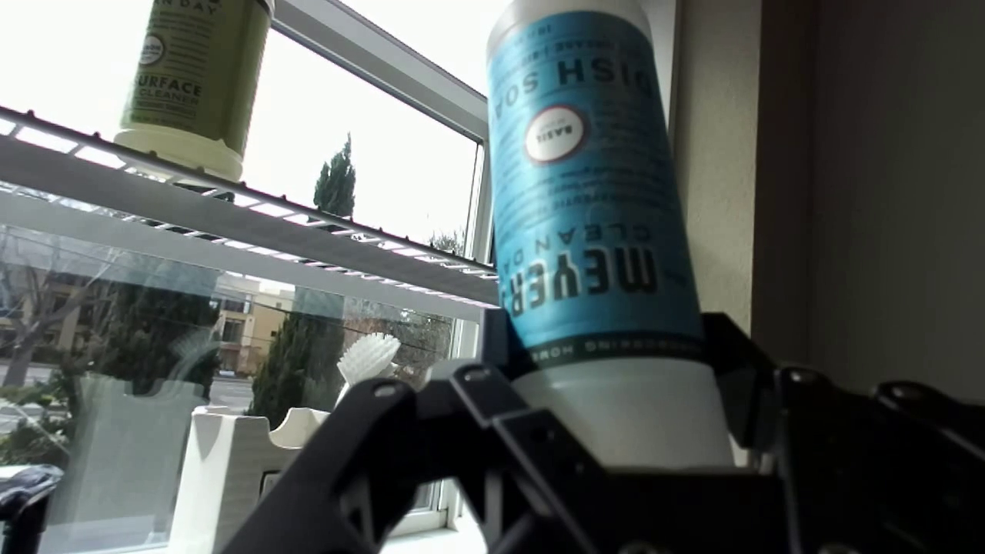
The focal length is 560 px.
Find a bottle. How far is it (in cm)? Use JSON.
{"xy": [593, 258], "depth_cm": 14.2}
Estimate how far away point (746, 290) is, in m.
0.677
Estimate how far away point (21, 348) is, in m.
0.605
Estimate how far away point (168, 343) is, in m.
0.725
